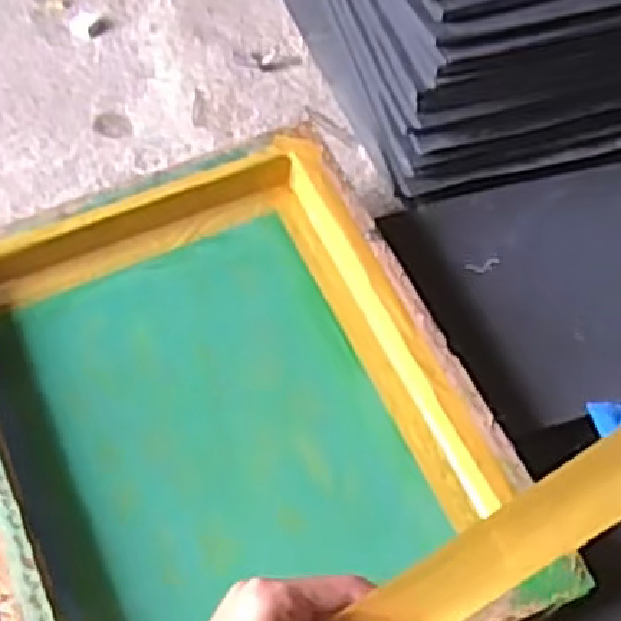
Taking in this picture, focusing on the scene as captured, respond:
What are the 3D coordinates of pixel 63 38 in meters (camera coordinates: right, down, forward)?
(-0.277, -0.302, 1.105)

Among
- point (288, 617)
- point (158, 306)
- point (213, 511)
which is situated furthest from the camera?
point (158, 306)

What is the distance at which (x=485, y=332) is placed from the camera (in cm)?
76.9

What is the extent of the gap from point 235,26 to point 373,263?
0.455 m

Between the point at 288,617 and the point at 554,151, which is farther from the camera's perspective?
the point at 554,151

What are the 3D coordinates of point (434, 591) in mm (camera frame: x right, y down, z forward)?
(55, 125, 415)

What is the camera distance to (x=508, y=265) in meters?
0.805

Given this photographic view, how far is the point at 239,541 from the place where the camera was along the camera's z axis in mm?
658

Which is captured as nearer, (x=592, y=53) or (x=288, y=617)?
(x=288, y=617)

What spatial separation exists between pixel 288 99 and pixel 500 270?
0.345m

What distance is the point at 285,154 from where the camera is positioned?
32.88 inches

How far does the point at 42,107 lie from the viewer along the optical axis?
1.034 metres

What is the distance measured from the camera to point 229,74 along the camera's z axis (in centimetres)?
105.4

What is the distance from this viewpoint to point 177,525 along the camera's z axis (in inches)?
26.21

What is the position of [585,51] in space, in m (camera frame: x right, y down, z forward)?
(0.217, -0.202, 0.778)

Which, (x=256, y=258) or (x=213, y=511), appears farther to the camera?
(x=256, y=258)

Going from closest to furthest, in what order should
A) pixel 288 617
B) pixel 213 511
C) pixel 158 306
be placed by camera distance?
1. pixel 288 617
2. pixel 213 511
3. pixel 158 306

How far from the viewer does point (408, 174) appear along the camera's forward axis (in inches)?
32.78

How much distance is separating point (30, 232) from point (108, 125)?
0.251m

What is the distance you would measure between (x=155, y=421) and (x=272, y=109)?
0.432 meters

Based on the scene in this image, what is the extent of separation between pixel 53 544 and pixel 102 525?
3.6cm

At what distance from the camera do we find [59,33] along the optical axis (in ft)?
3.633

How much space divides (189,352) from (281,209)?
6.61 inches
